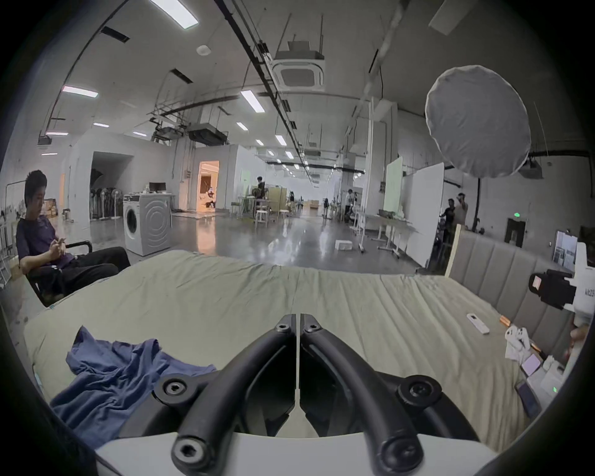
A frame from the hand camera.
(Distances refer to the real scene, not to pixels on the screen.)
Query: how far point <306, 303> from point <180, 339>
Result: 0.45 m
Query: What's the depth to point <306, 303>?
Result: 0.64 m
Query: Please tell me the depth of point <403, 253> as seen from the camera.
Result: 3.40 m
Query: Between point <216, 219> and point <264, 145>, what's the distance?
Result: 4.37 m
